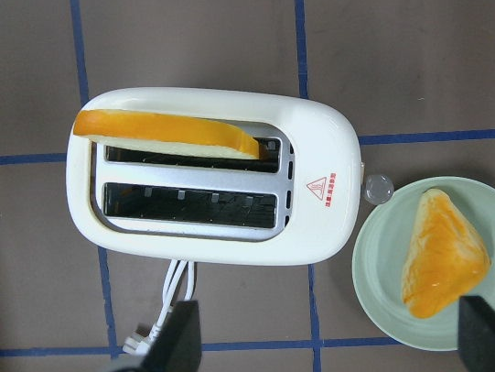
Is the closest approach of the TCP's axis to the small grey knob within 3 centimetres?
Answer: No.
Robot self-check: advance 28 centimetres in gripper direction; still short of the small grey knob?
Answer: No.
